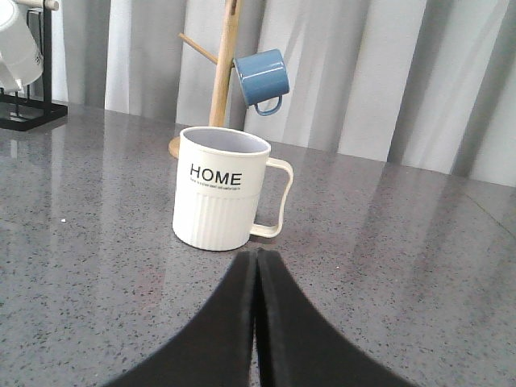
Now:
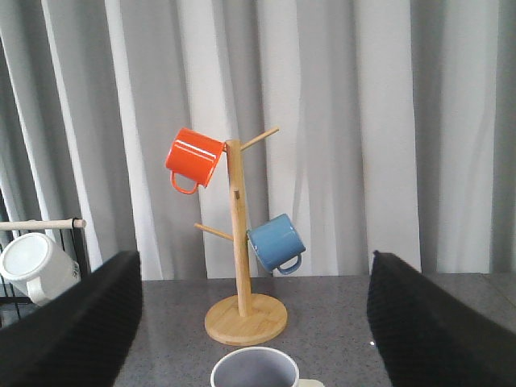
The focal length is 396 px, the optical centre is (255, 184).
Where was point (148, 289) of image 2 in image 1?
[112, 113]
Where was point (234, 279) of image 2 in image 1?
hidden
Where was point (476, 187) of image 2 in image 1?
[465, 83]
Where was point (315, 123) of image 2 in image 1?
out of view
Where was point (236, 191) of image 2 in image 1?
[234, 4]
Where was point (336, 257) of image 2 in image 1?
[310, 129]
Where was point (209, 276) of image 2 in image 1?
[177, 121]
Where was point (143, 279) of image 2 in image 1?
[107, 108]
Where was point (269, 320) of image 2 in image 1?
hidden
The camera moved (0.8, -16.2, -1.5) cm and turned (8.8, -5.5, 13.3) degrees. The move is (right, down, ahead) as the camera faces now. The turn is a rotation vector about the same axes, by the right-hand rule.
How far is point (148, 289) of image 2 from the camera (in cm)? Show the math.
Same point in image 1: (112, 113)
Lens distortion: small
Without the rotation = (112, 113) rotated by (-8.8, 5.5, -13.3) degrees = (150, 204)
Parallax in y = 204 - 289 = -85 px
Pixels from centre = 204 - 184 = 20 px
Depth = (focal length · move down - pixels from centre · move ahead) / parallax = (396 · (-16.2) - 20 · (-1.5)) / (-85) = (-6415.2 - (-30)) / (-85) = -6385.2 / (-85) = 75.1 cm
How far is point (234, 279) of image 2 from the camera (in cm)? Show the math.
Same point in image 1: hidden, so can't triangulate
Depth ≈ 79.5 cm
